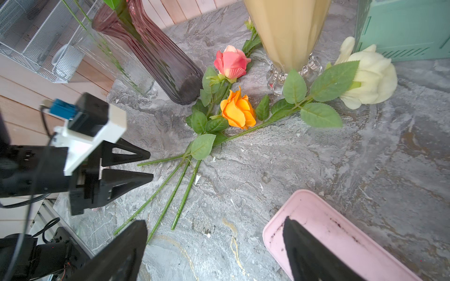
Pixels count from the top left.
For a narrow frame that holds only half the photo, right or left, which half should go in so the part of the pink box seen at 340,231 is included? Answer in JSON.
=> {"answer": "right"}
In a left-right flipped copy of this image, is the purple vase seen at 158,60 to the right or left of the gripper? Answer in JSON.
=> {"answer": "right"}
